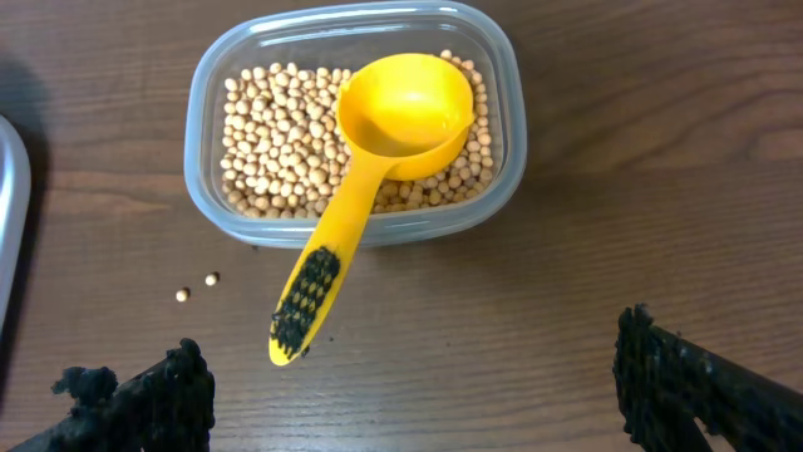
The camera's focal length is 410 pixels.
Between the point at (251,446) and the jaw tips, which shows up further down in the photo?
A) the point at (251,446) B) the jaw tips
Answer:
A
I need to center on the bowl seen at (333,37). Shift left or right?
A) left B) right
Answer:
A
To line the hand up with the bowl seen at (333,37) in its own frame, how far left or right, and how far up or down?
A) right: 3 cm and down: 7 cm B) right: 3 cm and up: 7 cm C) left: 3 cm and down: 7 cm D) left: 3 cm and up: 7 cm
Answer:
D
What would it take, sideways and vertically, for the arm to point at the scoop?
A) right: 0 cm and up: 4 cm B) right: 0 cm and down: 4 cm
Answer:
A
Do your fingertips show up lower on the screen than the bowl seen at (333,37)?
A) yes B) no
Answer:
A
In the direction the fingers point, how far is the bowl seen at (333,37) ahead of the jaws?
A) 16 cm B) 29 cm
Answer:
A
